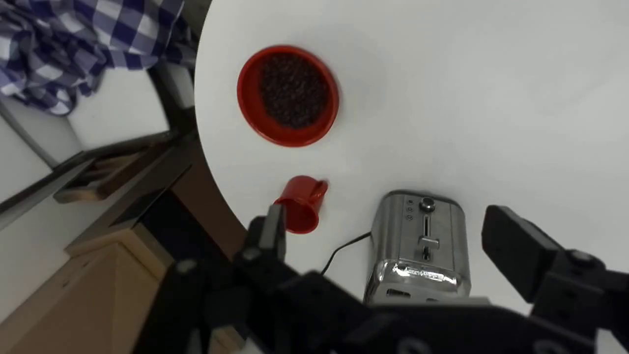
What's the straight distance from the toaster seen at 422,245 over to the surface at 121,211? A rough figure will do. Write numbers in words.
one hundred two centimetres
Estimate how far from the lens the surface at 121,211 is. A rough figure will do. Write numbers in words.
one hundred nineteen centimetres
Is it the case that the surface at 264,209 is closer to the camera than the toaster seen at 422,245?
no
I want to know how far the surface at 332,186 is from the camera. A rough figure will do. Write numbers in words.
seventy-two centimetres
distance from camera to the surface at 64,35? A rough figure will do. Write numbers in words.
ninety-four centimetres
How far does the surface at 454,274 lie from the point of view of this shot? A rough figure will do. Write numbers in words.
fifty-four centimetres
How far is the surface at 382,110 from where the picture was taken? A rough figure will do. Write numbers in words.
sixty-one centimetres
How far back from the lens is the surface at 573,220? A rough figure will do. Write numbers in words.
sixty-three centimetres
